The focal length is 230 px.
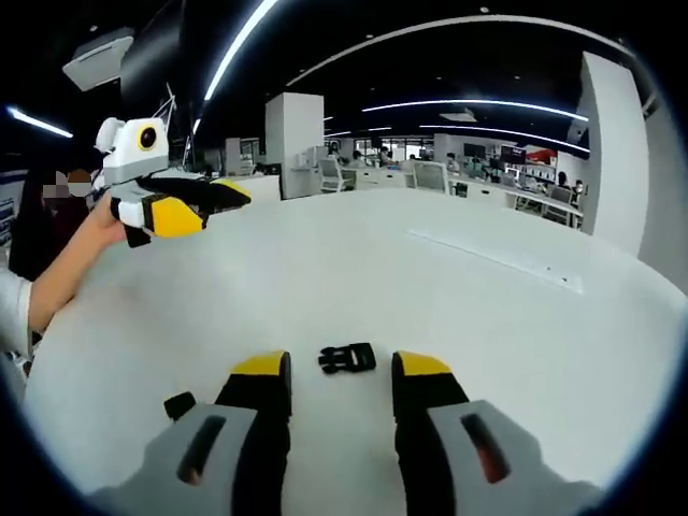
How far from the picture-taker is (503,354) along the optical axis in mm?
119

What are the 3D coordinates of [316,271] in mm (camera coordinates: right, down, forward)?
(-28, 15, 241)

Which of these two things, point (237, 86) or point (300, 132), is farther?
point (300, 132)

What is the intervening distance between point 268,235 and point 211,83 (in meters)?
4.667

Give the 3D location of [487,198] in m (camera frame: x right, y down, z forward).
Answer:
(1.445, -0.588, 1.877)

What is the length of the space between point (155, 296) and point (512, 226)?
26.37 inches

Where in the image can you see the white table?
(430,311)

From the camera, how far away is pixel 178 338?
0.135m

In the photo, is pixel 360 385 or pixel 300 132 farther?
pixel 300 132

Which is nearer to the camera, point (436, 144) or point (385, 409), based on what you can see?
point (385, 409)

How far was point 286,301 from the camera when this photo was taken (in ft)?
0.621

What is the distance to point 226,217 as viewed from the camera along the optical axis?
19.45 inches

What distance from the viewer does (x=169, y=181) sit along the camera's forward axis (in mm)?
177

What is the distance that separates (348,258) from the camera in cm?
27.0

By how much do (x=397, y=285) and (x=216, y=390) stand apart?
0.575 feet

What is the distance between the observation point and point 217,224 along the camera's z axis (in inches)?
17.40

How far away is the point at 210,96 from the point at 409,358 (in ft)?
18.109

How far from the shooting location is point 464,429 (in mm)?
45
